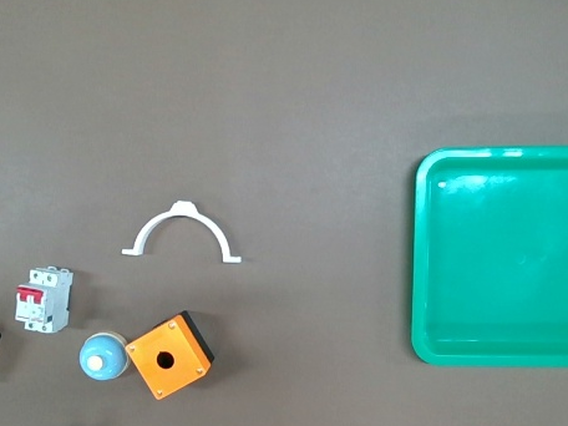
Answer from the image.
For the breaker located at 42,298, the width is 6.2 cm.
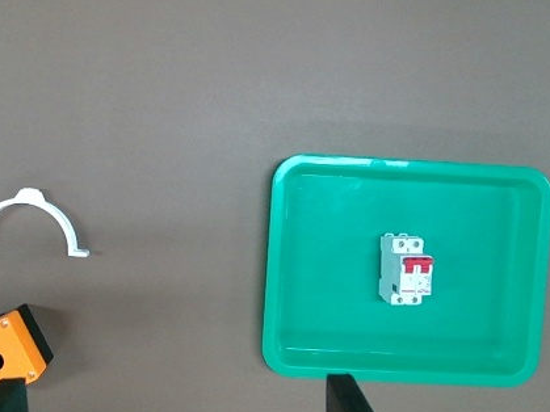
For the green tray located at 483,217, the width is 33.2 cm.
